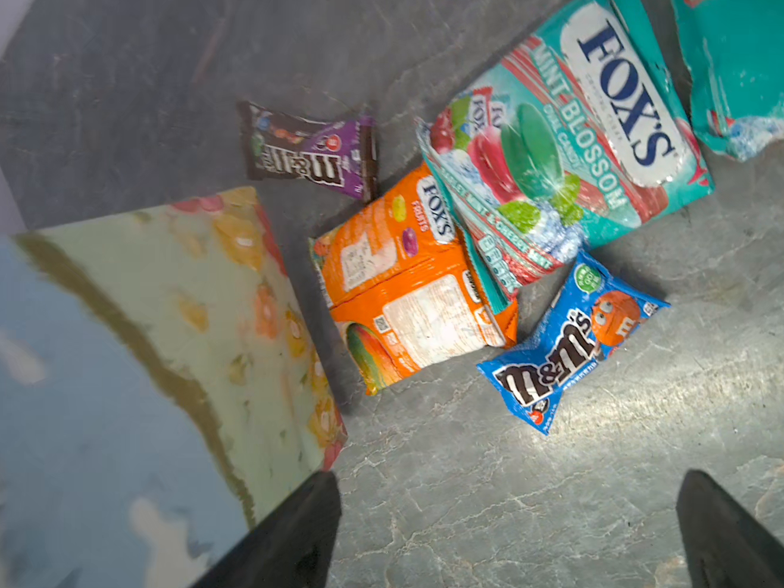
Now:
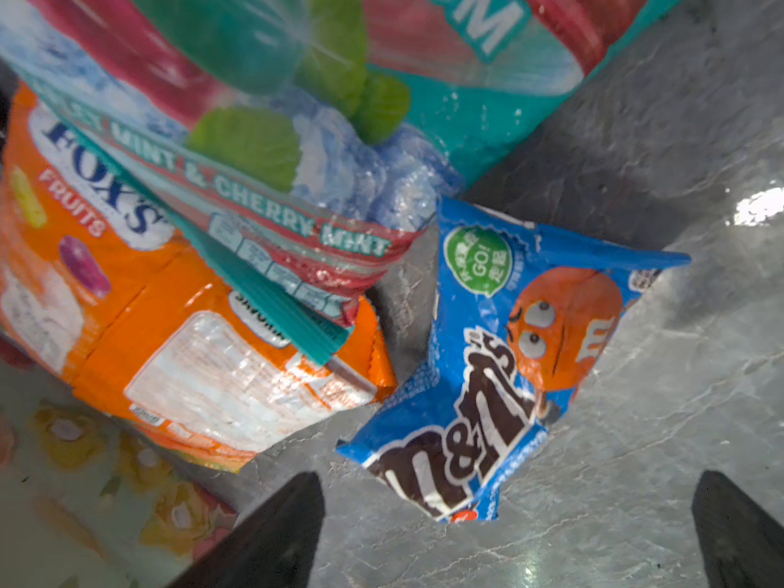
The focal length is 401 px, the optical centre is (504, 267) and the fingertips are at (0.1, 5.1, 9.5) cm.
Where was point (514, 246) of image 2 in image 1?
[603, 276]
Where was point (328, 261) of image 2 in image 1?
[524, 264]
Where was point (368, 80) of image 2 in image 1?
[572, 206]
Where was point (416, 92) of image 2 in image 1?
[585, 214]
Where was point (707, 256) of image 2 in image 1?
[679, 310]
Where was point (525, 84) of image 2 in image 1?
[621, 221]
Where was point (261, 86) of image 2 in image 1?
[536, 199]
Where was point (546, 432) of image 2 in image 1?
[596, 364]
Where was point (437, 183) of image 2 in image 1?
[580, 246]
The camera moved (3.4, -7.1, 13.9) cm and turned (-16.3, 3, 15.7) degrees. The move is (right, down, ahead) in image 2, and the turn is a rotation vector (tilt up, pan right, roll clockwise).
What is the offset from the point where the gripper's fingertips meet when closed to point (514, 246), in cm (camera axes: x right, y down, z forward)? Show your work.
Match in image 1: (603, 276)
Lens distortion: small
Corrected for the turn = (603, 276) rotated by (16.3, -3, -15.7) degrees = (568, 136)
Parallax in y = 136 − 246 = -110 px
Pixels from centre = 136 − 267 = -131 px
Depth = (focal length × move down − pixels from centre × move ahead) ÷ parallax = (401 × (-7.1) − (-131) × 13.9) ÷ (-110) = (-2847.1 − (-1820.9)) ÷ (-110) = -1026.2 ÷ (-110) = 9.3 cm
Right of the camera = (x − centre x) × depth ÷ focal length = (514 − 504) × 9.3 ÷ 401 = 0.2 cm
Down from the camera = (y − centre y) × depth ÷ focal length = (246 − 267) × 9.3 ÷ 401 = -0.5 cm
Offset = (right, down, depth) − fingertips = (0.2, -0.5, 9.3) − (0.1, 5.1, 9.5) = (0.1, -5.6, -0.2) cm
Between the fingers? no
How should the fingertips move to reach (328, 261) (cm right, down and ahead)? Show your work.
Match in image 1: (524, 264)
Lens distortion: small
Corrected for the turn = (524, 264) rotated by (16.3, -3, -15.7) degrees = (486, 145)
Parallax in x = 486 − 328 = 158 px
Pixels from centre = 486 − 504 = -18 px
Depth = (focal length × move right − pixels from centre × move ahead) ÷ parallax = (401 × 3.4 − (-18) × 13.9) ÷ 158 = (1363.4 − (-250.2)) ÷ 158 = 1613.6 ÷ 158 = 10.2 cm
Right of the camera = (x − centre x) × depth ÷ focal length = (328 − 504) × 10.2 ÷ 401 = -4.5 cm
Down from the camera = (y − centre y) × depth ÷ focal length = (261 − 267) × 10.2 ÷ 401 = -0.2 cm
Offset = (right, down, depth) − fingertips = (-4.5, -0.2, 10.2) − (0.1, 5.1, 9.5) = (-4.6, -5.3, 0.7) cm
Between the fingers? no
